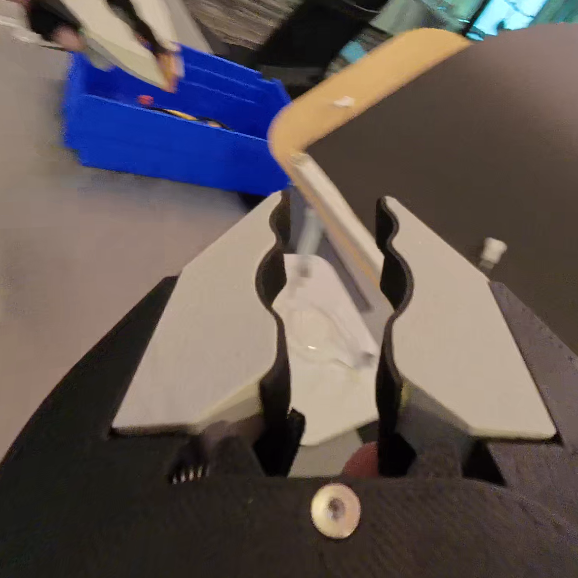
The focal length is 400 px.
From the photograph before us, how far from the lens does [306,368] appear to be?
43.9 centimetres

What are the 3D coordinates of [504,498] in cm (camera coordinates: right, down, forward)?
(2.8, 2.6, 5.2)

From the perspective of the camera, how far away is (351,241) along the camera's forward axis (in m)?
0.330

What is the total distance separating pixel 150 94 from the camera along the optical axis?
24.04 inches

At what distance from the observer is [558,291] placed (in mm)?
288

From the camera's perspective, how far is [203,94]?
0.630 m

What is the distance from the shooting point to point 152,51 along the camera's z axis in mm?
296

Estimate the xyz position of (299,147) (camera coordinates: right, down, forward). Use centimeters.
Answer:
(1.3, -14.3, 37.8)

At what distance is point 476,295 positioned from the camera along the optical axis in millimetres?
86

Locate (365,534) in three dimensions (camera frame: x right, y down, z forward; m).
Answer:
(0.010, 0.029, 0.052)

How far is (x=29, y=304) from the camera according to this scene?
1.207ft

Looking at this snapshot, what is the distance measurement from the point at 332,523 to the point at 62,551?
33 mm

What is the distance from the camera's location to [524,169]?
0.320 meters
